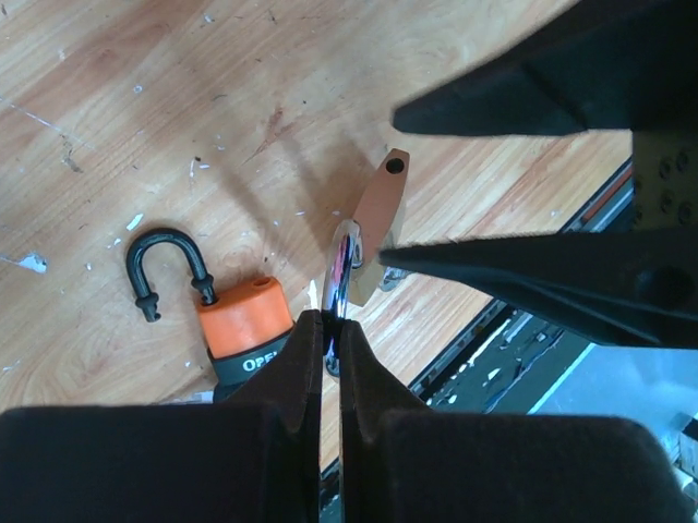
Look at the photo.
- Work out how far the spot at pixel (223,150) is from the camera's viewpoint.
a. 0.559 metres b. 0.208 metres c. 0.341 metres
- b
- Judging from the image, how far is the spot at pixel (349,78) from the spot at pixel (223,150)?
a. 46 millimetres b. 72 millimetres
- b
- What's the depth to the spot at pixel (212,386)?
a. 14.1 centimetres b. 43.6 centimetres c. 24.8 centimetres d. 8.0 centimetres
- c
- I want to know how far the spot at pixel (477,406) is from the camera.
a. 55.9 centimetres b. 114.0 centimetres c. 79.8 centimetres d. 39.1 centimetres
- d
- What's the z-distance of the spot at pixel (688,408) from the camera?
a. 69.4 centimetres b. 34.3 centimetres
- a
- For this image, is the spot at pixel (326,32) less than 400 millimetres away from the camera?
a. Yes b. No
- a
